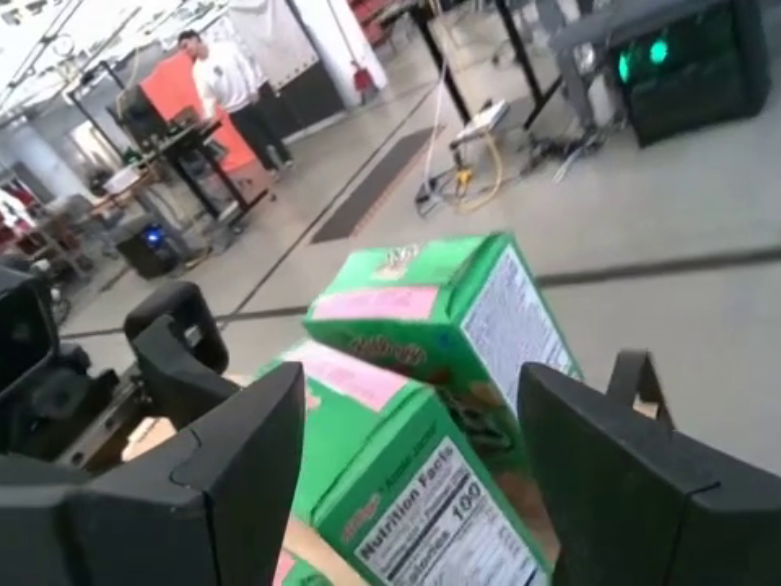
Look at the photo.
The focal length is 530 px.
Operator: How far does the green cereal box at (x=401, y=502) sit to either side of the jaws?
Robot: I'd say 2 mm left.
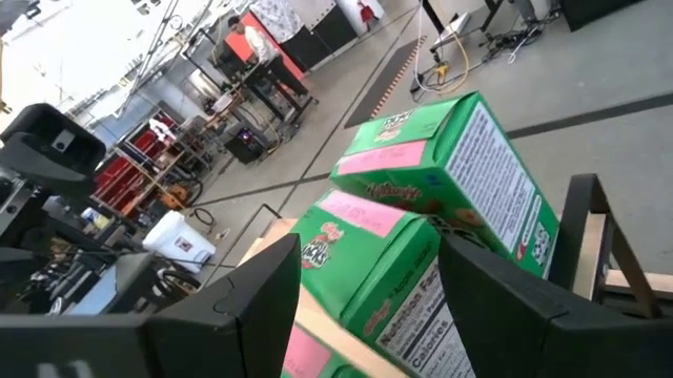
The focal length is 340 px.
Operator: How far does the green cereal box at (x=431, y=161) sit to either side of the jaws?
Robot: I'd say 23 mm right.
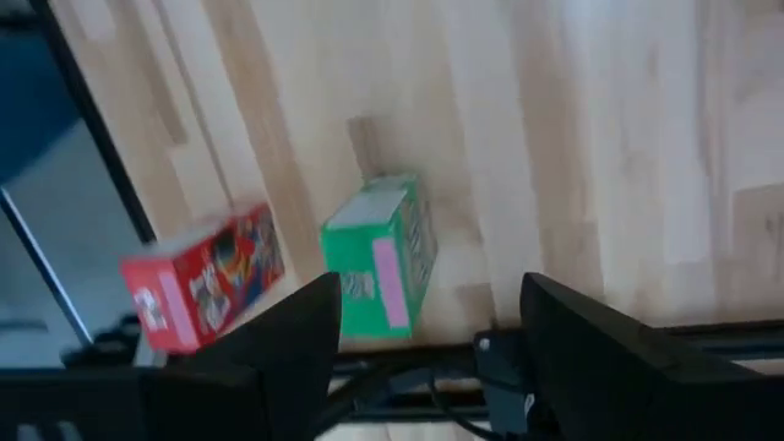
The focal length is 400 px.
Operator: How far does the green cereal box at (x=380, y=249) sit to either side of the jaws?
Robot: I'd say 20 mm left.
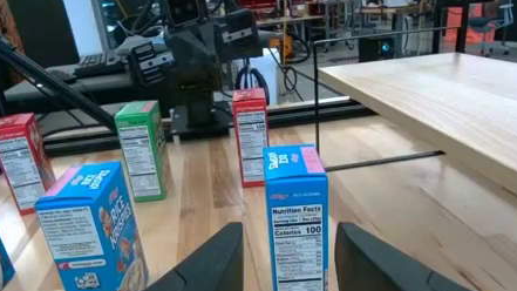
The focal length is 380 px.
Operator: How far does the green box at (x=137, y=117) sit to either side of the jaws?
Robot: I'd say 159 mm left.
